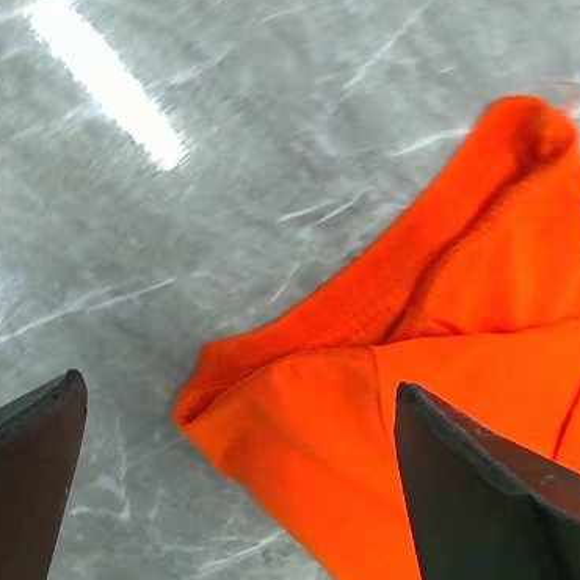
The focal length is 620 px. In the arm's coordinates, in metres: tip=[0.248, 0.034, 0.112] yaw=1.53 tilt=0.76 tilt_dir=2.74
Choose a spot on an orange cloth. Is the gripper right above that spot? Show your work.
Orange cloth: at (475, 301)
Where the gripper would land: (167, 318)
Error right in the image ≈ 0.128 m
Error up in the image ≈ 0.006 m
Image right, in the arm's axes = (cos(yaw), sin(yaw)) = (cos(1.53), sin(1.53)) = (0.041, 0.999)
Image up, in the arm's axes = (-sin(yaw), cos(yaw)) = (-0.999, 0.041)
Move = error right * image right + error up * image up = 0.128 * (0.041, 0.999) + 0.006 * (-0.999, 0.041) = (-0.001, 0.128) m
Goal = tip + move = (0.248, 0.034) + (-0.001, 0.128) = (0.247, 0.162) m
Distance to move = sqrt((-0.001)^2 + 0.128^2) = 0.128 m
Lined up (within 0.02 m)? 0.128 >= 0.02, so no
